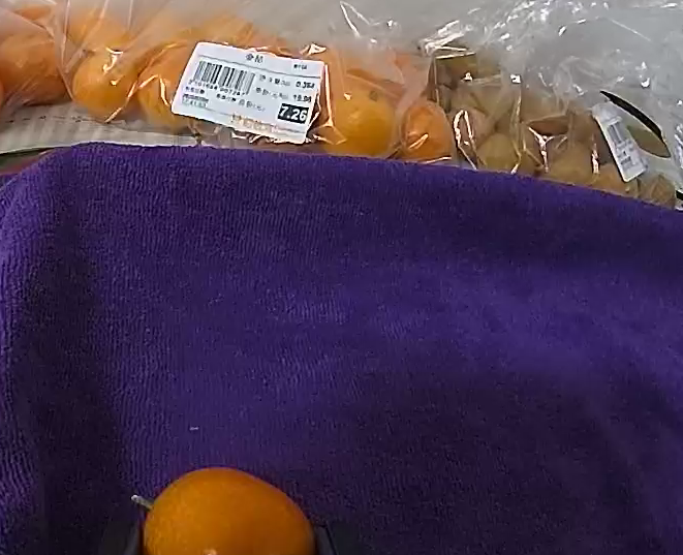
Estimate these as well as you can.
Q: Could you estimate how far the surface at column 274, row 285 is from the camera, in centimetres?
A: It's 18.6 cm away.
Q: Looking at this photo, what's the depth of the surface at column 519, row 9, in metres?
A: About 0.287 m.
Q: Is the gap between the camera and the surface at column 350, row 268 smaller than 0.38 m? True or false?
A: true
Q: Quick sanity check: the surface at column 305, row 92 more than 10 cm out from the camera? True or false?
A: true
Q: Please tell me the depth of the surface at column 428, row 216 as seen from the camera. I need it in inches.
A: The camera is 8.1 in from the surface at column 428, row 216.
